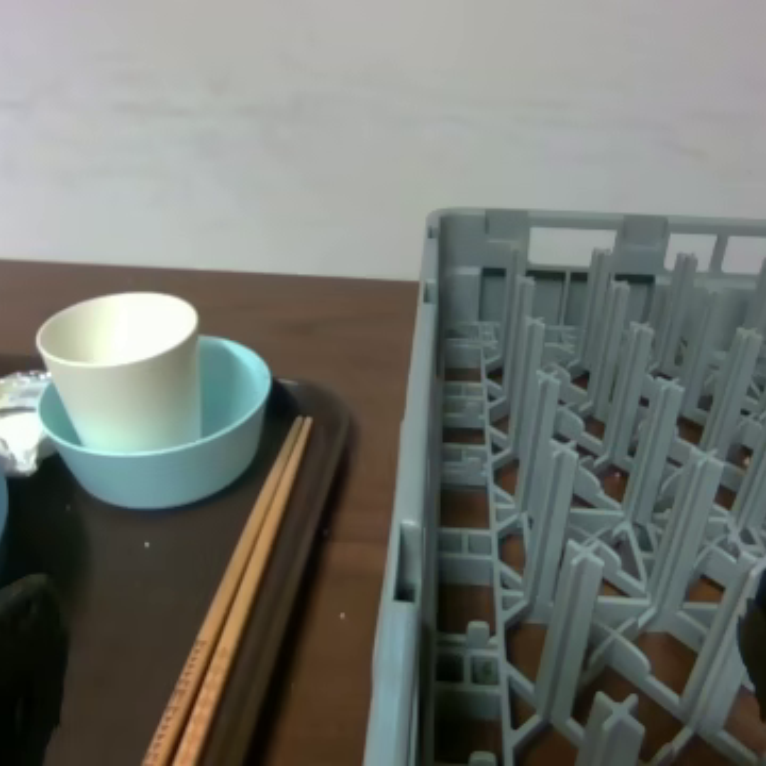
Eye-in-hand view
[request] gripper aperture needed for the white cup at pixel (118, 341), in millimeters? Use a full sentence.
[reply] In reality, the white cup at pixel (118, 341) is 66 millimeters wide.
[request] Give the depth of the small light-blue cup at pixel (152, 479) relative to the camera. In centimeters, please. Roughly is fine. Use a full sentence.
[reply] In this image, the depth of the small light-blue cup at pixel (152, 479) is roughly 33 centimeters.
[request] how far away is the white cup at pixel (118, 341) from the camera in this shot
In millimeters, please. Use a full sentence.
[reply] In camera coordinates, the white cup at pixel (118, 341) has a depth of 360 millimeters.
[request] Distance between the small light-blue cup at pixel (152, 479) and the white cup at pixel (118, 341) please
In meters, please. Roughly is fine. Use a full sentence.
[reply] Measured point to point, the small light-blue cup at pixel (152, 479) and the white cup at pixel (118, 341) are 0.08 meters apart.
